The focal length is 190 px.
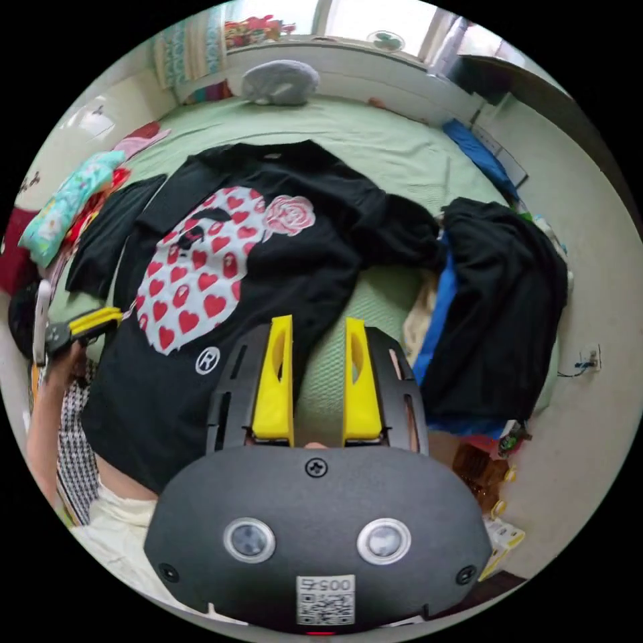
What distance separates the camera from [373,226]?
231mm

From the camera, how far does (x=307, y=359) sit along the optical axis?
232mm

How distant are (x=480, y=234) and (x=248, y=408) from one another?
10.64 inches

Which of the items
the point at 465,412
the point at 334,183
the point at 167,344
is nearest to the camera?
the point at 465,412

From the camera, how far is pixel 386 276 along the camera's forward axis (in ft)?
0.895

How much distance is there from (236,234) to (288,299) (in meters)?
0.146

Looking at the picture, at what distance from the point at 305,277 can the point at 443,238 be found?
0.200m

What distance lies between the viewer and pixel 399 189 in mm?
336

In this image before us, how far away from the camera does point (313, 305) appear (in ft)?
0.779

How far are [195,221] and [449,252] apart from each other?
0.409 meters

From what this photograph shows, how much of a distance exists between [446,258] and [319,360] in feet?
0.691

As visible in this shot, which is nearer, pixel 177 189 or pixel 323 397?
pixel 323 397

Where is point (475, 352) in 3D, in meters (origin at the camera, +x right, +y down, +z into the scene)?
(0.133, 0.026, 0.130)

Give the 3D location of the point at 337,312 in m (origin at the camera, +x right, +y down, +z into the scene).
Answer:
(0.018, -0.014, 0.249)

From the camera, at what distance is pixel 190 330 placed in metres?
0.216

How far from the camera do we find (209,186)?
285 mm

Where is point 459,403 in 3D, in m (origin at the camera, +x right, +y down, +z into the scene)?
(0.114, 0.067, 0.123)

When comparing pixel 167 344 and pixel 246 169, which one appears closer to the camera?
pixel 167 344

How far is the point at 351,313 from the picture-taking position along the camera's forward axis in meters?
0.256

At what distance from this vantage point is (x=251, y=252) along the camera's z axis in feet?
0.809

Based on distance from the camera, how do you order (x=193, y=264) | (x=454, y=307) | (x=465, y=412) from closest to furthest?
(x=465, y=412) < (x=454, y=307) < (x=193, y=264)

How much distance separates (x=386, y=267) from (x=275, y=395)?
0.870ft

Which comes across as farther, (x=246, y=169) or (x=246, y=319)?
(x=246, y=169)
